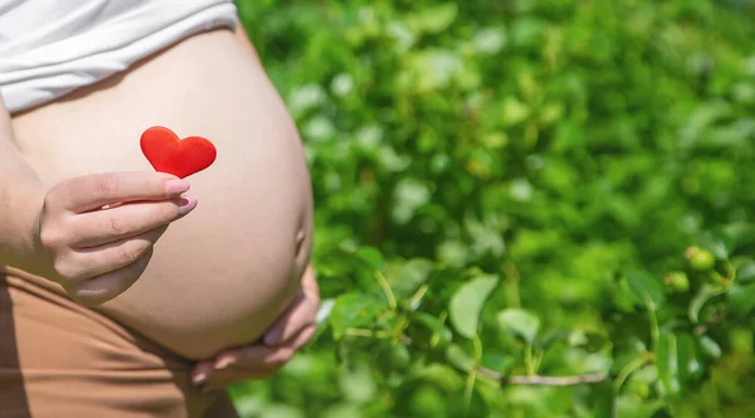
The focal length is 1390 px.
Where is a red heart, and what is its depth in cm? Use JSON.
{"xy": [176, 151], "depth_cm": 78.2}
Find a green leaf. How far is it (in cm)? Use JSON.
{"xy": [471, 304], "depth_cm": 111.6}
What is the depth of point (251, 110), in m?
0.975
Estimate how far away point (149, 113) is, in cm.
92.1
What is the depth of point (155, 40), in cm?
93.7
